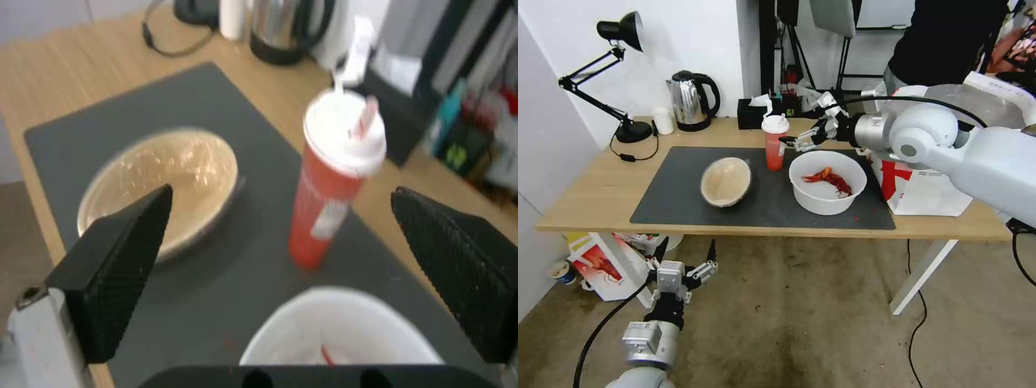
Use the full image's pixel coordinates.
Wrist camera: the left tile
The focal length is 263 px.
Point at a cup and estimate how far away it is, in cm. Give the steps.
Location: (332, 184)
Opposite edges: (301, 166), (373, 175)
Size in the image = sqrt((373 - 301)^2 + (175 - 166)^2) = 73 px
Physical size ≈ 7.7 cm
Depth = focal length * physical size / size in the image = 263 * 7.7 / 73 = 27.7 cm
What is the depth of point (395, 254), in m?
0.430
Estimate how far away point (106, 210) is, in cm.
33.9
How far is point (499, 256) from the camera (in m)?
0.074
